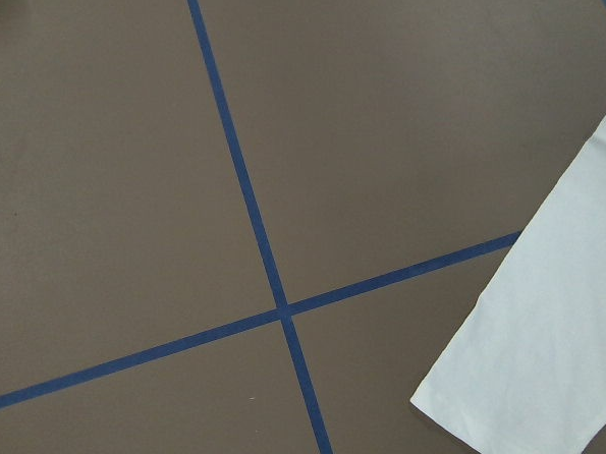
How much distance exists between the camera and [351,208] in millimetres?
431

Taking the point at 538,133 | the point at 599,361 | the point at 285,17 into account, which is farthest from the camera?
the point at 285,17

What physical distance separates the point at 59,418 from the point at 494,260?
1.293 feet

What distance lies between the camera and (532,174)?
1.426 feet

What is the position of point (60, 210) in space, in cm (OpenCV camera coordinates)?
(-22.2, -1.5, 43.5)

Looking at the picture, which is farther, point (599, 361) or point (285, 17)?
point (285, 17)

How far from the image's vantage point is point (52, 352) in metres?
0.41

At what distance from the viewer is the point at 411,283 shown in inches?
16.29

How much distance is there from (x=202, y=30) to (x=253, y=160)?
15.0cm

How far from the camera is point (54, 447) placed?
1.272 ft

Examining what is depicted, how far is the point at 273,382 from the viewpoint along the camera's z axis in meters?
0.40

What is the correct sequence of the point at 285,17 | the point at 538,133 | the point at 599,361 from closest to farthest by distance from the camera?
the point at 599,361 → the point at 538,133 → the point at 285,17

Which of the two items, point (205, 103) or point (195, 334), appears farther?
point (205, 103)

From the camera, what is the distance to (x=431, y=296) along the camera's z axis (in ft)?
1.35

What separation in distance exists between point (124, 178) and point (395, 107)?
0.26m

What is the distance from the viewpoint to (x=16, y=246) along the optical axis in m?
0.43

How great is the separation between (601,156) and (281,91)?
30.5 cm

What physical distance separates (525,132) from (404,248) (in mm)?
162

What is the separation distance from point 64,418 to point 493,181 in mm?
425

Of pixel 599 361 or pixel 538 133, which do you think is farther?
pixel 538 133

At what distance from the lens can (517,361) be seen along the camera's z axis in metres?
0.40

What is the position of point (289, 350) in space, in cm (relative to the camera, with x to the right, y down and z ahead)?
(-1.1, 10.5, 40.2)

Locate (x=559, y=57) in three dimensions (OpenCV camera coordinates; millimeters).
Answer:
(251, -166, 462)
